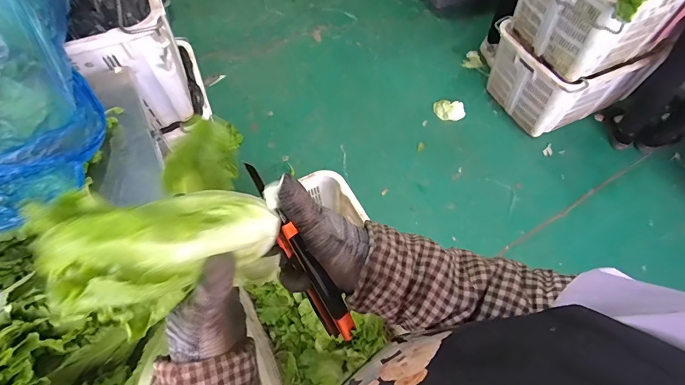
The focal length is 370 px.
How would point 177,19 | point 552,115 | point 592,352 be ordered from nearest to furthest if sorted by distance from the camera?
point 592,352 → point 552,115 → point 177,19

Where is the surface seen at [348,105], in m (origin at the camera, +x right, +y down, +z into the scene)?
(0.030, -0.446, 1.892)

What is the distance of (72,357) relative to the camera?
1.577ft

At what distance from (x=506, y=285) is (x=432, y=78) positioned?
183.5 cm

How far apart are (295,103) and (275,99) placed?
108 millimetres

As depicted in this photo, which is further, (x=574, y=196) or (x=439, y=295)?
(x=574, y=196)

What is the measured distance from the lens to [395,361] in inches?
11.24

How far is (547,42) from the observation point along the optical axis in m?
1.504

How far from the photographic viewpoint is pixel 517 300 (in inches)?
13.05

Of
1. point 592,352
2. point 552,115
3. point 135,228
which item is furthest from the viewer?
point 552,115

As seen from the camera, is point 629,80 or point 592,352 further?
point 629,80

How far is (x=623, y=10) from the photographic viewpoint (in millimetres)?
1192

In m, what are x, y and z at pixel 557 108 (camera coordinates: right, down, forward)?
(0.962, -0.378, 1.663)

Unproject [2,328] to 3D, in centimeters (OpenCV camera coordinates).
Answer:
(-36.0, 14.4, 39.2)

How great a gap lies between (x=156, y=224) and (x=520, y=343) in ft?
0.790

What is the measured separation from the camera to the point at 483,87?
197.5cm

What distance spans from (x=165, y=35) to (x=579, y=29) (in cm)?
139.7

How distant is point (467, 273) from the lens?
1.115 ft

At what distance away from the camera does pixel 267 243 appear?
11.45 inches

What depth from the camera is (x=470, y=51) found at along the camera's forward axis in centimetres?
210.1

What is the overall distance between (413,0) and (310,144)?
1.245 m

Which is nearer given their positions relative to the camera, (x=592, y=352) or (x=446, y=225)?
(x=592, y=352)

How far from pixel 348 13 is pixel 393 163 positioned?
1147 mm
